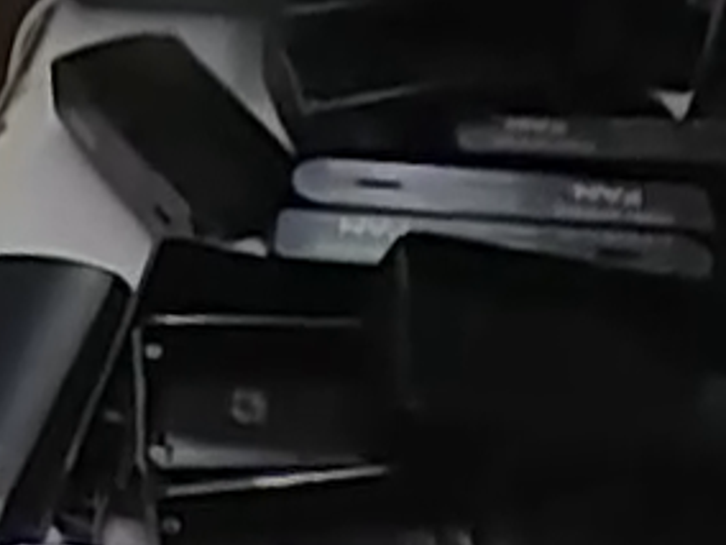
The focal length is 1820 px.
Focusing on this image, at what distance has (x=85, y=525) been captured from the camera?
411mm

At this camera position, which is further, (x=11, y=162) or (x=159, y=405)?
(x=11, y=162)

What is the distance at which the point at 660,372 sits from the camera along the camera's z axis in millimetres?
429

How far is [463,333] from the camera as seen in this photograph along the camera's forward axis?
1.369 feet

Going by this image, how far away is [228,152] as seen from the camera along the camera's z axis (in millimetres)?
531

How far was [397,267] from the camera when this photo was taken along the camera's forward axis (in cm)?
42.7

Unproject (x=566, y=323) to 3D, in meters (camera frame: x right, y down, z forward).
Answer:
(0.045, 0.012, 0.415)

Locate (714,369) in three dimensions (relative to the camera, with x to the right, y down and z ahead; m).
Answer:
(0.081, 0.023, 0.436)

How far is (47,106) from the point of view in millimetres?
575

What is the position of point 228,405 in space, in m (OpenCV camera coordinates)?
(-0.031, 0.031, 0.428)

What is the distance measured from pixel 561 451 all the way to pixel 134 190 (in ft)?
0.649

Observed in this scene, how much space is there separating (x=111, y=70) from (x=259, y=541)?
20.4 cm

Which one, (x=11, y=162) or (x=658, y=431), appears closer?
(x=658, y=431)

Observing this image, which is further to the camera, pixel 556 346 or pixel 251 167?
pixel 251 167

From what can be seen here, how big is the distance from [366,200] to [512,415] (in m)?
0.072

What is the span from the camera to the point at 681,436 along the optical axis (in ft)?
1.404

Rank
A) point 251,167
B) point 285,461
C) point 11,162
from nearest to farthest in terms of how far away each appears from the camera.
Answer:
point 285,461
point 251,167
point 11,162

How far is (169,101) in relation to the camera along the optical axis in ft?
1.771

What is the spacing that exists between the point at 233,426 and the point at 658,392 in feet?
0.322

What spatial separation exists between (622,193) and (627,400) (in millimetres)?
67

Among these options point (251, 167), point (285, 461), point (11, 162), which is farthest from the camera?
point (11, 162)

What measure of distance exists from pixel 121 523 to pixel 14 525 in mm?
28

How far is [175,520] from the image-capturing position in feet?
1.319
